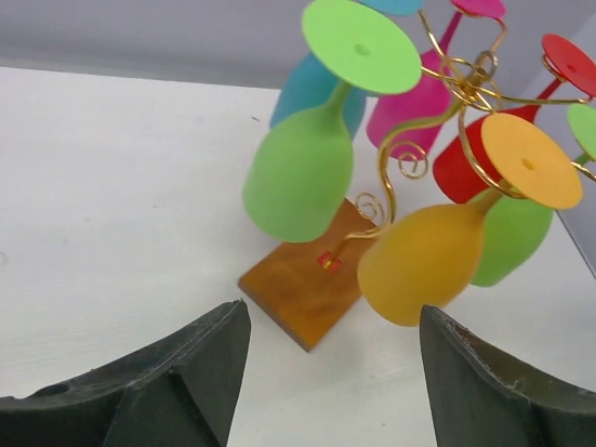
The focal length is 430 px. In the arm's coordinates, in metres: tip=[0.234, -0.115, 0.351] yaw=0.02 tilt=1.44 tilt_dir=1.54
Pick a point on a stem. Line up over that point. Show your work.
Stem: at (452, 27)
Spot straight below the gripper: (212, 442)
Gap right in the image: about 0.128 m
Gap up in the image: about 0.337 m
Image right, in the arm's axes = (cos(yaw), sin(yaw)) = (cos(0.02), sin(0.02)) = (1.000, 0.020)
Image up, in the arm's axes = (-sin(yaw), cos(yaw)) = (-0.020, 1.000)
Move = gap right * image right + gap up * image up = 0.128 * (1.000, 0.020) + 0.337 * (-0.020, 1.000) = (0.121, 0.340) m
Target = tip + move = (0.234, -0.115) + (0.121, 0.340) = (0.355, 0.225) m
Distance to move = sqrt(0.121^2 + 0.340^2) = 0.361 m
Already lined up (within 0.02 m)? 0.361 >= 0.02, so no
